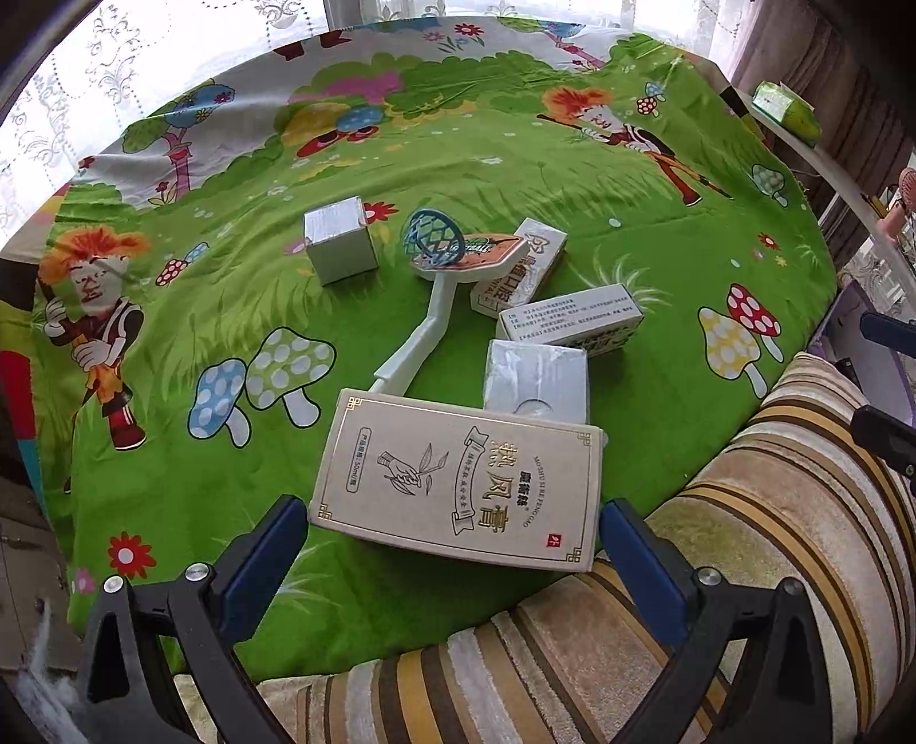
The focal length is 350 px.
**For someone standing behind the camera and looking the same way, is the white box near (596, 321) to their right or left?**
Right

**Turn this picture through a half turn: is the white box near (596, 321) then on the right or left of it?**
Left

